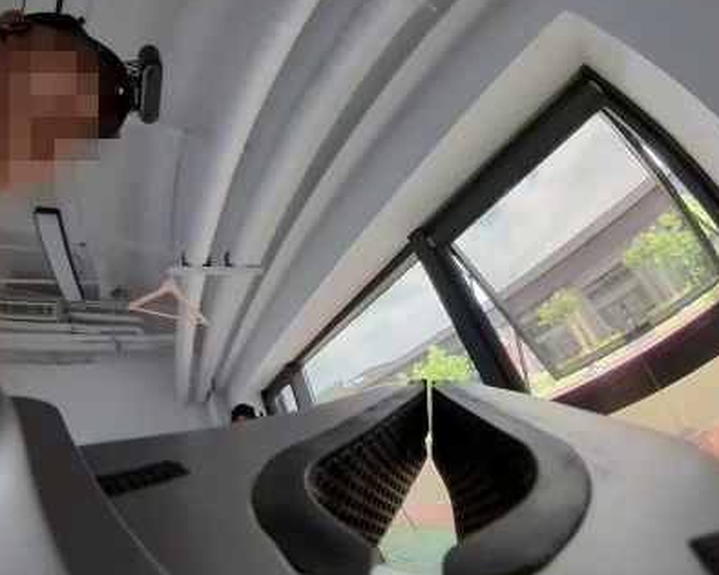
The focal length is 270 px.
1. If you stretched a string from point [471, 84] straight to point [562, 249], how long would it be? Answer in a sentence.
The direct distance between point [471, 84] and point [562, 249] works out to 0.707 m.
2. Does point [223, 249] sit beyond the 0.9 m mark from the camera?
Yes.
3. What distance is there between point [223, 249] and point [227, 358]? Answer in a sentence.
A string stretched from point [223, 249] to point [227, 358] would measure 1.449 m.
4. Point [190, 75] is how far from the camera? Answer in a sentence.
Measured from the camera, point [190, 75] is 1.382 m away.
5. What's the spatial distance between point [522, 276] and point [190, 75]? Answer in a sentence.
The Euclidean distance from point [522, 276] to point [190, 75] measures 2.224 m.
